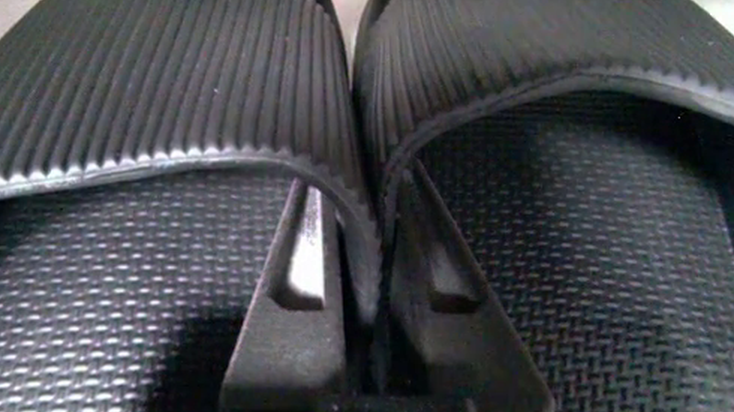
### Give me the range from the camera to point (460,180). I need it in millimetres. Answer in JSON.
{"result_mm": 140}

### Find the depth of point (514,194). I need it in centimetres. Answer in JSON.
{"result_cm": 14.0}

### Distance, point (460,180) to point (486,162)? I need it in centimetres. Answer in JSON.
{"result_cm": 0.9}

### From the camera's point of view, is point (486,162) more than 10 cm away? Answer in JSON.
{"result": true}

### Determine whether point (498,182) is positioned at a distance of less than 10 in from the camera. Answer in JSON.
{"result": true}

